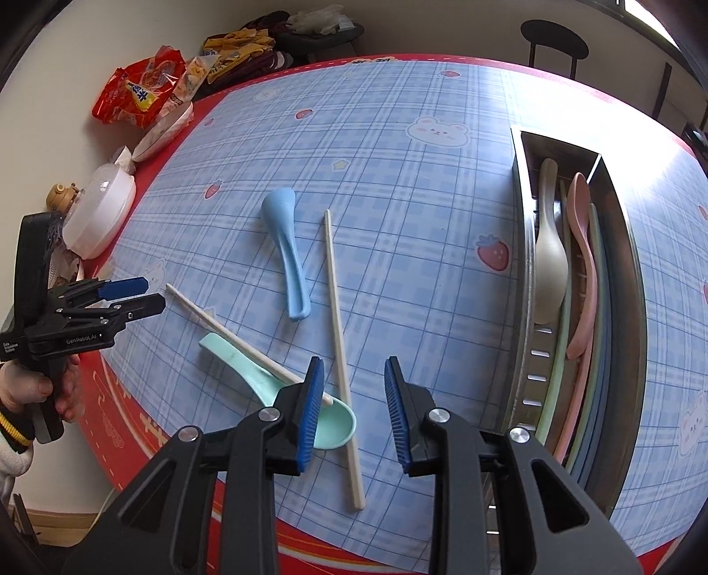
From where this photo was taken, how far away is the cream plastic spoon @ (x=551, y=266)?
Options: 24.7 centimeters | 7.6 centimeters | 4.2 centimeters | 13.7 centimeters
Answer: 13.7 centimeters
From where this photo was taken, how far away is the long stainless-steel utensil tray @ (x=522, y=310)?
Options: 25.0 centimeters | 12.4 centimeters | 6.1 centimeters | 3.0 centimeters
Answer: 12.4 centimeters
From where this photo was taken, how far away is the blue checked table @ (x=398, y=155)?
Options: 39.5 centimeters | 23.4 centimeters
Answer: 23.4 centimeters
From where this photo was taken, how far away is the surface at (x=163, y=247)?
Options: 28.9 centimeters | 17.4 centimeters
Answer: 28.9 centimeters
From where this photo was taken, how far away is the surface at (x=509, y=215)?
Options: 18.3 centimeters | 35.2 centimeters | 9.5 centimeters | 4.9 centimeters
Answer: 18.3 centimeters
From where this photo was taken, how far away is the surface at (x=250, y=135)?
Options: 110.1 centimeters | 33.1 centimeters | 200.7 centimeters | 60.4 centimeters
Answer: 33.1 centimeters
